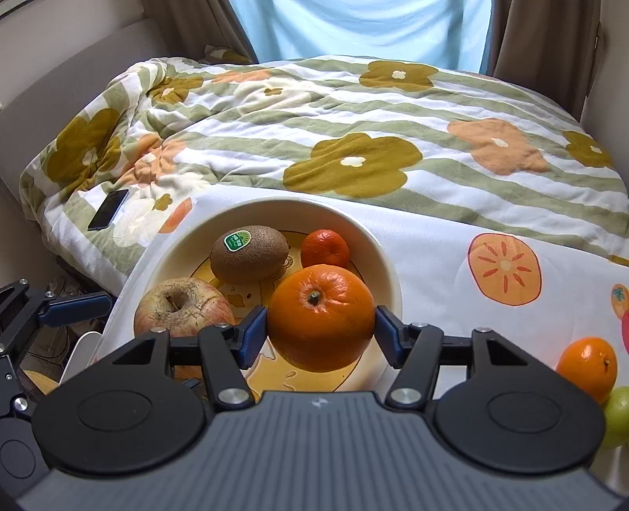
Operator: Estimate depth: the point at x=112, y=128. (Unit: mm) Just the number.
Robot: 680
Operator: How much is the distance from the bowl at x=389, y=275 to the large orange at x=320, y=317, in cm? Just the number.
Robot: 9.3
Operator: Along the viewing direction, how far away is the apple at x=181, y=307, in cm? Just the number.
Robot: 16.4
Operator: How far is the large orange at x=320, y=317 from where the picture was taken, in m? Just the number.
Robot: 0.117
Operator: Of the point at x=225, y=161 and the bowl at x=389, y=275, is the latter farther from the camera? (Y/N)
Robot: N
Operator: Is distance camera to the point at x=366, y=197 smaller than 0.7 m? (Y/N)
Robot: Y
